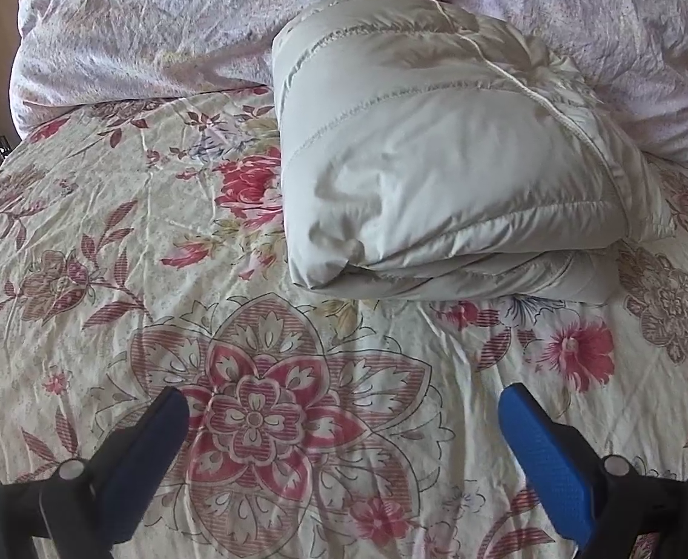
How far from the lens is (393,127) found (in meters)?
0.183

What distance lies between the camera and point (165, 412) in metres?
0.094

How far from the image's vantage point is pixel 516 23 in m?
0.335

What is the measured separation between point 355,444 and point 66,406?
183 millimetres

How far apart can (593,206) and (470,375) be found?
0.405ft

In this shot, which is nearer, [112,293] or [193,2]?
[112,293]

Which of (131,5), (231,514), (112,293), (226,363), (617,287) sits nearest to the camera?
(231,514)

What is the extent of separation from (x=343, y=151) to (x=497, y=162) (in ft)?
0.262

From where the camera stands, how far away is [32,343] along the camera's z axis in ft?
0.661

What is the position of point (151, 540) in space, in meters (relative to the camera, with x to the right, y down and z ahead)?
(-0.102, 0.137, 0.141)

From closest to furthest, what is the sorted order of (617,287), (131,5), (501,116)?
(501,116)
(617,287)
(131,5)

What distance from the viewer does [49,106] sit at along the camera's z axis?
1.181 feet

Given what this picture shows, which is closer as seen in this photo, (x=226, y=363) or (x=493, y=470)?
(x=493, y=470)

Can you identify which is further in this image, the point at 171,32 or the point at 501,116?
the point at 171,32

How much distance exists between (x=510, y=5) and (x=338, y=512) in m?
0.517

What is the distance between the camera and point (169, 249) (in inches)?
9.93

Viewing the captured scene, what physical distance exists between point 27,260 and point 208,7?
33.7cm

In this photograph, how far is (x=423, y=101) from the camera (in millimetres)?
185

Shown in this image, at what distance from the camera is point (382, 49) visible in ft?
0.691

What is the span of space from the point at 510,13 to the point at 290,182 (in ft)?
1.222

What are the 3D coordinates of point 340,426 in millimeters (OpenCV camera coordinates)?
(-2, 78, 187)

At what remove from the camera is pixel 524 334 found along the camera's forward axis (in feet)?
0.737

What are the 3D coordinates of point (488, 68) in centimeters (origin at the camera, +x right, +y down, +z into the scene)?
(10.0, -14.7, 21.4)
